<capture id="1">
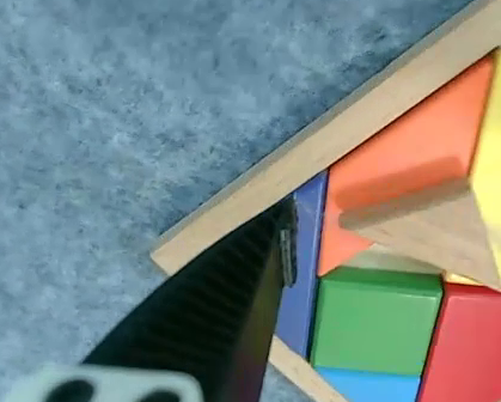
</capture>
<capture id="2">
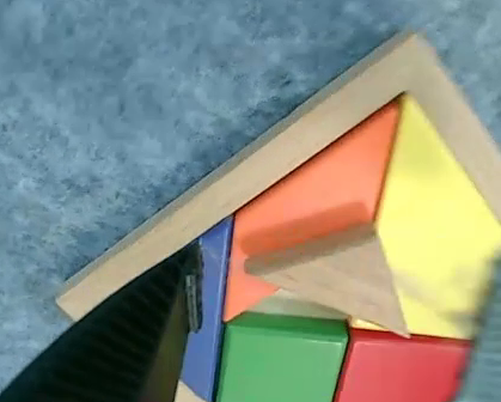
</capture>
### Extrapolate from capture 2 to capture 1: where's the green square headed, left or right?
right

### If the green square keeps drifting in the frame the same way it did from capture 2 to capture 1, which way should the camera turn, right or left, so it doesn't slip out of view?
right

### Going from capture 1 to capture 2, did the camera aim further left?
no

